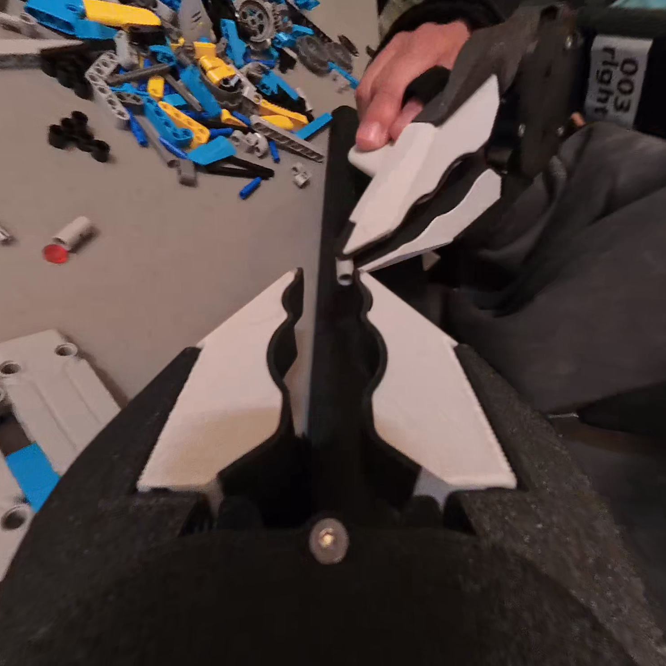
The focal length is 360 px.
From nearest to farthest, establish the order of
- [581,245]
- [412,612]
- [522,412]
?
[412,612], [522,412], [581,245]

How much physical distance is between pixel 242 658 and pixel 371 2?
2.626ft

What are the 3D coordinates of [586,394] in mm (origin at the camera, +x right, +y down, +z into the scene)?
(156, 36, 224)

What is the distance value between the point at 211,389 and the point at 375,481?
41 mm

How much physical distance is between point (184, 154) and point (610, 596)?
0.818 feet

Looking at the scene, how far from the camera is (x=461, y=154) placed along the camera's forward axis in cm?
15.6

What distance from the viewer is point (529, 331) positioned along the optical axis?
25.5cm

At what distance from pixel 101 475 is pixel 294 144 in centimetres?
27.4

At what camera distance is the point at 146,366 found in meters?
0.163

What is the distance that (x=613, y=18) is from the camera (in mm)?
155

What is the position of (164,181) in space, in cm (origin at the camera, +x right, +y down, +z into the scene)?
(-9.7, -8.9, 20.2)

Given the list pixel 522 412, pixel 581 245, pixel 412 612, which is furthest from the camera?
pixel 581 245

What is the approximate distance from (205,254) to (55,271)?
0.070 meters

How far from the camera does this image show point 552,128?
0.604ft

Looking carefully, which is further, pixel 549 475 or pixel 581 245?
pixel 581 245

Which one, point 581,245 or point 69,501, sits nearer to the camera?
point 69,501

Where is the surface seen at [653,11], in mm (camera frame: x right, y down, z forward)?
(138, -139, 145)

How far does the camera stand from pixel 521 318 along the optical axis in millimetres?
267

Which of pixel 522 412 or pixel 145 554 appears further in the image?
pixel 522 412

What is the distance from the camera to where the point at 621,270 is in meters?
0.234

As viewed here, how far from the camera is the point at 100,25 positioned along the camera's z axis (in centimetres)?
18.8

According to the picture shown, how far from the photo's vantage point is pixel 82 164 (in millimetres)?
176

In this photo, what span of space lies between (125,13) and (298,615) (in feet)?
0.974
